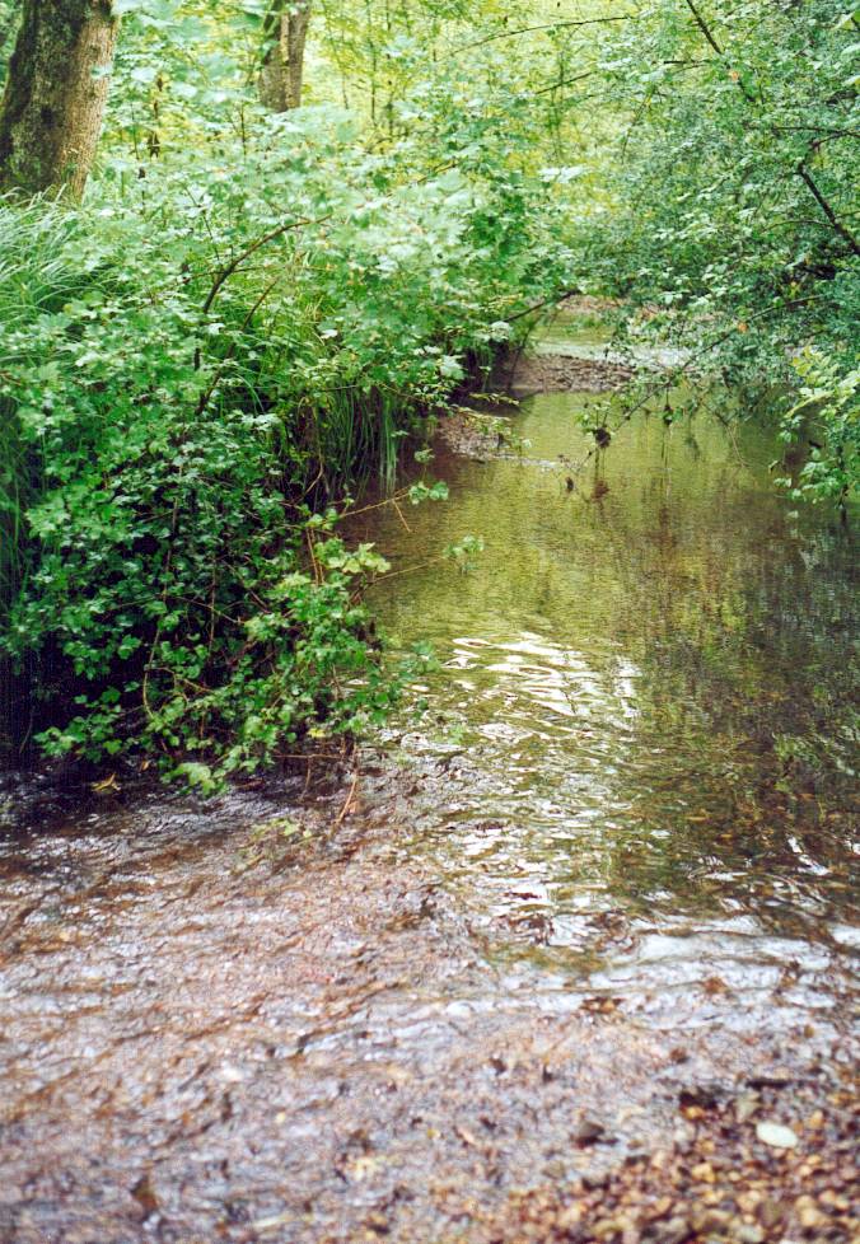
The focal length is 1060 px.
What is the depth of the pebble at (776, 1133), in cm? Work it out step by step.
Edges: (755, 1129), (797, 1143)
Physical size ≈ 10.5 cm
Size in the image = √((797 - 755)² + (1143 - 1129)²) = 44 px
Depth = focal length × physical size / size in the image = 1060 × 10.5 / 44 = 253.0 cm
